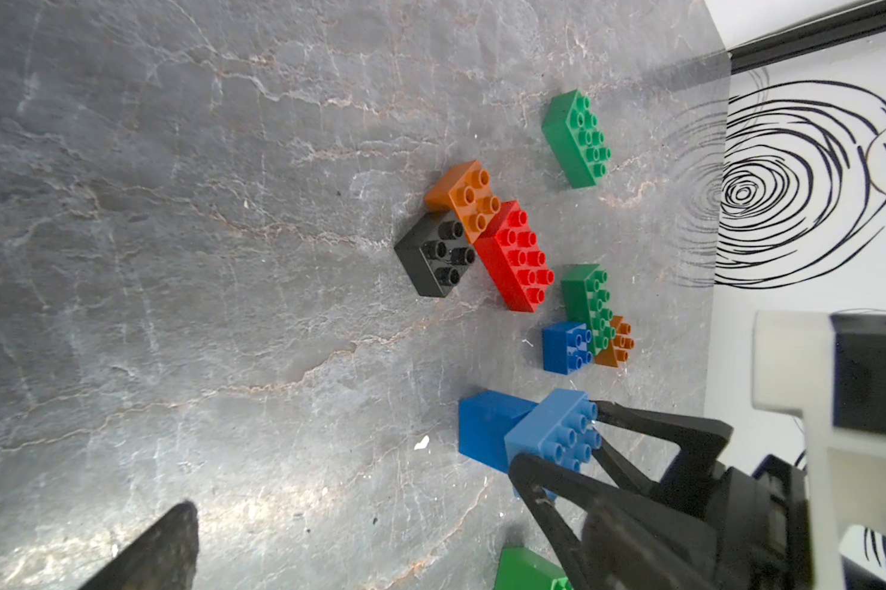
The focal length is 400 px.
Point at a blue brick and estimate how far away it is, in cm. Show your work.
Location: (569, 336)
Edges: (566, 321), (568, 373)
Size in pixels = √((568 − 566)² + (373 − 321)²) = 52 px
Physical size ≈ 3.7 cm
Depth = focal length × physical size ÷ size in pixels = 400 × 3.7 ÷ 52 = 28.5 cm
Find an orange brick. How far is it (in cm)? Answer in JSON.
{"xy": [461, 193], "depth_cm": 20.9}
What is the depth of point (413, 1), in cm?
21.2
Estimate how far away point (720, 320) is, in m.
0.676
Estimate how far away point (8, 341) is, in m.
0.117
